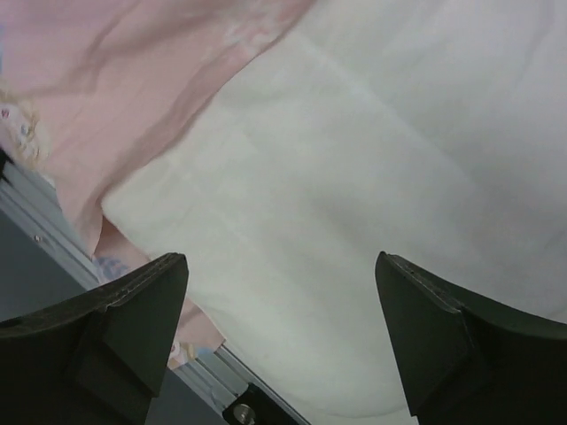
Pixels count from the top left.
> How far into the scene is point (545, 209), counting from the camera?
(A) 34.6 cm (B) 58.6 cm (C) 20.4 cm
C
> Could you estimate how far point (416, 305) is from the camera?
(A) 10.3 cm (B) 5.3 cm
A
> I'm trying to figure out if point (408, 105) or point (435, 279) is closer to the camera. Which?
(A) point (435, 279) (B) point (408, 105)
A
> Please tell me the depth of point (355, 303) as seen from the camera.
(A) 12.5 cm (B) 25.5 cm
B
